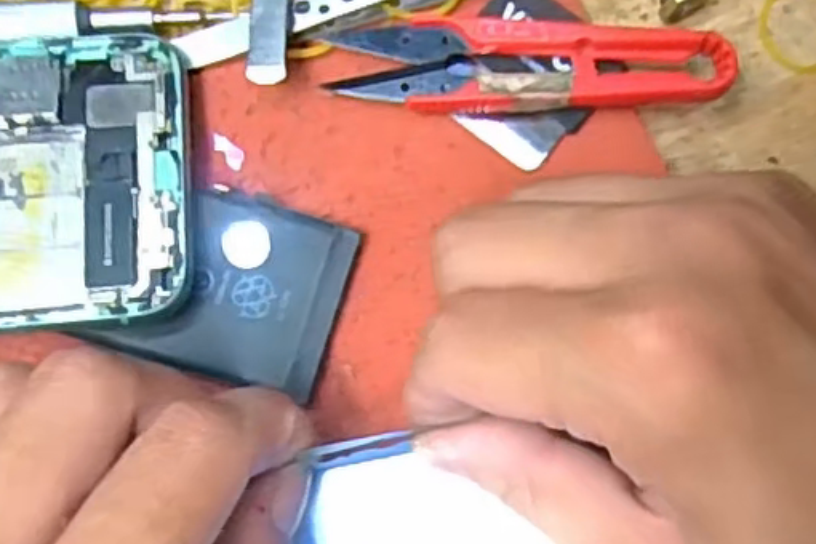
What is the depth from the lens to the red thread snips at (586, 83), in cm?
23.9
